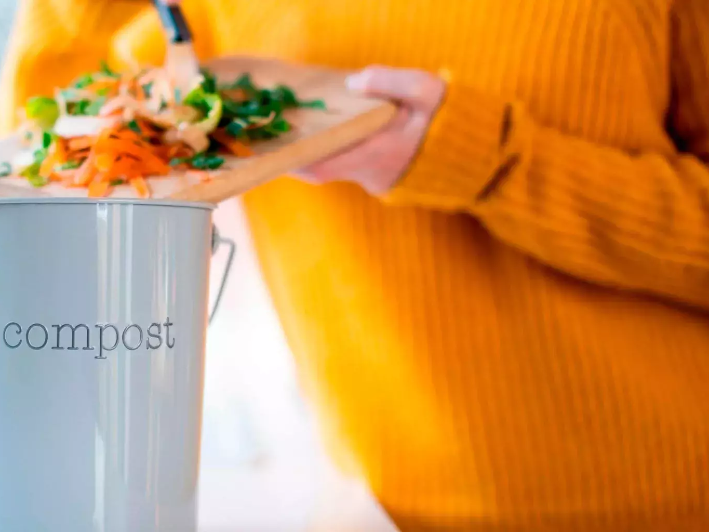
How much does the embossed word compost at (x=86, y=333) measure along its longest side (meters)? 0.09 m
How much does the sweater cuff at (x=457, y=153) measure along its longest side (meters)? 0.10 m
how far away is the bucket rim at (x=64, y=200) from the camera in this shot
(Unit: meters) 0.71 m
